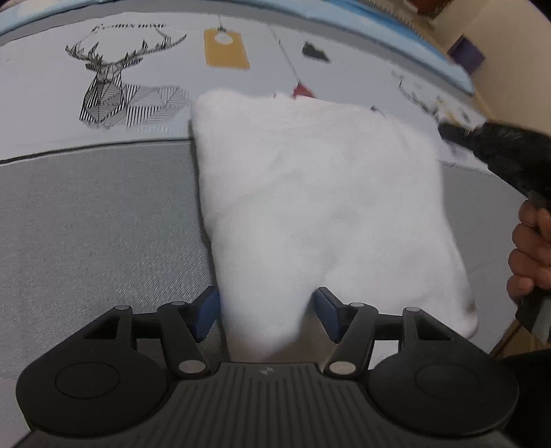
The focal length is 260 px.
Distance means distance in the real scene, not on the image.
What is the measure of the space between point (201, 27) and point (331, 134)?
304 millimetres

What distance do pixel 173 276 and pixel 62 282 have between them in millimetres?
93

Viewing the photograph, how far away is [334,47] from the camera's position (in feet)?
1.37

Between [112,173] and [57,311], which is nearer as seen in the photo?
[57,311]

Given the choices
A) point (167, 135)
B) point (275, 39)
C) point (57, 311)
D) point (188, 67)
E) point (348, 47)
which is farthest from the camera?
point (348, 47)

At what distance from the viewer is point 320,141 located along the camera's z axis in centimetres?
21.4

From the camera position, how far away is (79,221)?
0.16 m

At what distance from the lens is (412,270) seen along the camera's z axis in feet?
0.66

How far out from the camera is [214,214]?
175 mm

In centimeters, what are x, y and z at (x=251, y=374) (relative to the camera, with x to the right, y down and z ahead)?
(-0.5, 3.7, 5.9)

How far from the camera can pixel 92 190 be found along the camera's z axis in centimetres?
17.6

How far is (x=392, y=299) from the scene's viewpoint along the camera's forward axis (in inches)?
7.30

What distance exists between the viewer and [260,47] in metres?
0.33

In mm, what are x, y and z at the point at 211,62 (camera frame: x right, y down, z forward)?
(-75, -221, 278)

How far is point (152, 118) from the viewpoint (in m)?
0.22

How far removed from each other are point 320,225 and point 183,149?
0.14 metres

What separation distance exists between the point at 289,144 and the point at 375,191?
3.37 inches

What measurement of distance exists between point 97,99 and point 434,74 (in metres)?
1.00

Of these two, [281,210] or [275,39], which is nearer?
[281,210]

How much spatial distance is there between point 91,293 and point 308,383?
0.557ft

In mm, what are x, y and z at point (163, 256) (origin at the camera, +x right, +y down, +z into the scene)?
(-79, 19, 179)

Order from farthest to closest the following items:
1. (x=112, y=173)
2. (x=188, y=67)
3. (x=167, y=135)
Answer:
(x=188, y=67), (x=167, y=135), (x=112, y=173)

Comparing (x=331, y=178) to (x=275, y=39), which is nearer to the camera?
(x=331, y=178)
